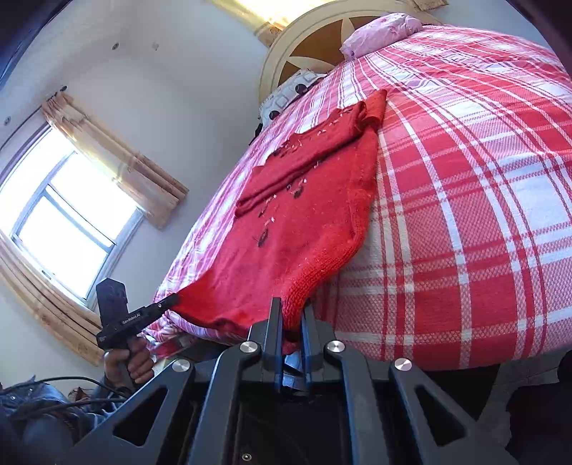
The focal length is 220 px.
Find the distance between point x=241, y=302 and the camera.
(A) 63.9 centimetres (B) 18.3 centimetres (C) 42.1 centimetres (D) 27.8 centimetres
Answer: (D)
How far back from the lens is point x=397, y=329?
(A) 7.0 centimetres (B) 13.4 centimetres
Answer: (B)
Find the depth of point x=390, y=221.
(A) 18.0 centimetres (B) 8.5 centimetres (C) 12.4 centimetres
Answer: (A)
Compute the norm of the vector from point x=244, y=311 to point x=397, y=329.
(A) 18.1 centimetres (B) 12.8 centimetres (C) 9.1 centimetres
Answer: (A)
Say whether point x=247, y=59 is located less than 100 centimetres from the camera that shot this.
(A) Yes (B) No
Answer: (B)
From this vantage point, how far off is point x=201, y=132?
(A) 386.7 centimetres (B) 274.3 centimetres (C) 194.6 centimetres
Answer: (C)
